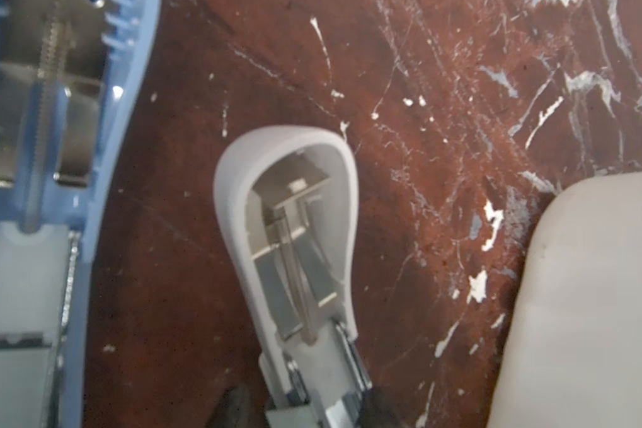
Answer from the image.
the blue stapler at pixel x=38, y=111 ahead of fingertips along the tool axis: 0.8cm
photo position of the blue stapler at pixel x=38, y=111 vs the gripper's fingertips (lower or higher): higher
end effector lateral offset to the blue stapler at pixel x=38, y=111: left 4.4cm
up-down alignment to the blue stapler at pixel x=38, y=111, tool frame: up 6.2cm
